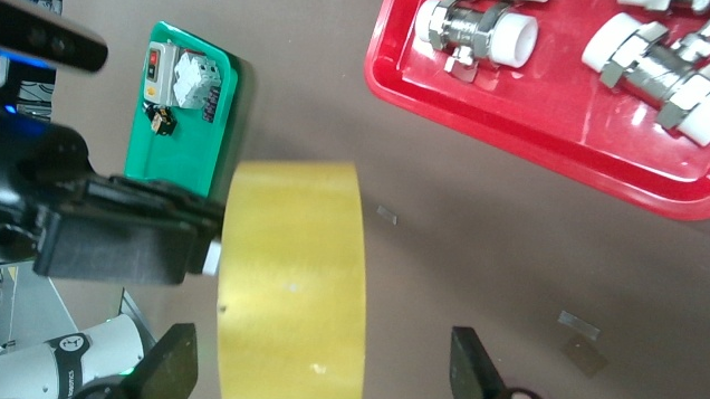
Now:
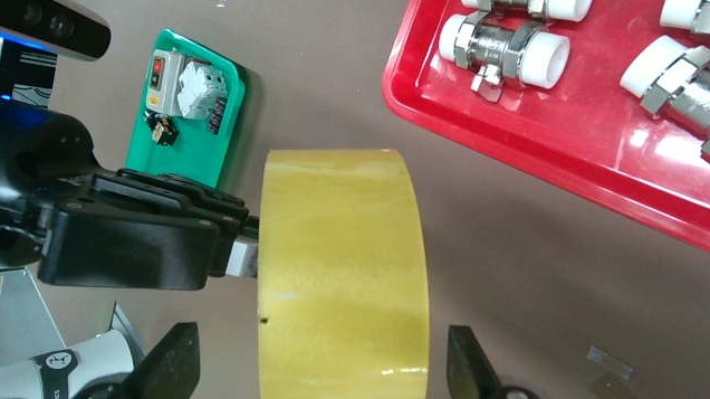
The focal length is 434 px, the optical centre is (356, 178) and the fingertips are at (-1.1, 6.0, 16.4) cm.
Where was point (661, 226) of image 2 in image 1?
[623, 195]
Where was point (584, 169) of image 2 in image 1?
[554, 144]
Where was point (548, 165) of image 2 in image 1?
[522, 142]
